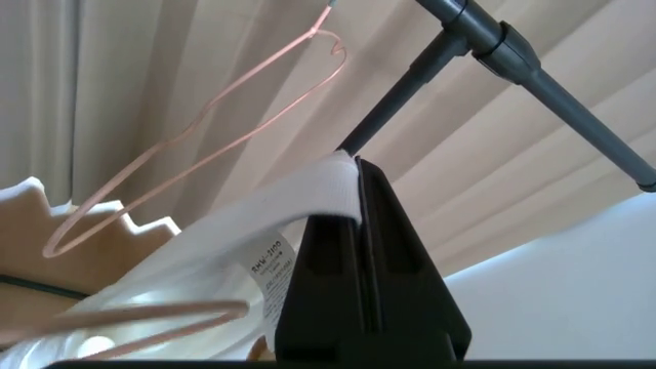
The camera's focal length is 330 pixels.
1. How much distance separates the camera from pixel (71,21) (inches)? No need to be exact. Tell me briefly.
Along the camera's viewing axis, pixel (71,21) is 24 in out.
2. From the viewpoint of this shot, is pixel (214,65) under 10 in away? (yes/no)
No.
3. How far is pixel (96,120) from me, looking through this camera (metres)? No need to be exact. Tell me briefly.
From the viewpoint of this photo, pixel (96,120) is 0.82 m away.
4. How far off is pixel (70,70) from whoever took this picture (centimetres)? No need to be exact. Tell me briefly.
The estimated depth of pixel (70,70) from the camera is 70 cm.
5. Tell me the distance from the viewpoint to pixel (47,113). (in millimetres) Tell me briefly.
Pixel (47,113) is at a depth of 809 mm.
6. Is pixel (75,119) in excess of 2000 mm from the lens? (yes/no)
No.
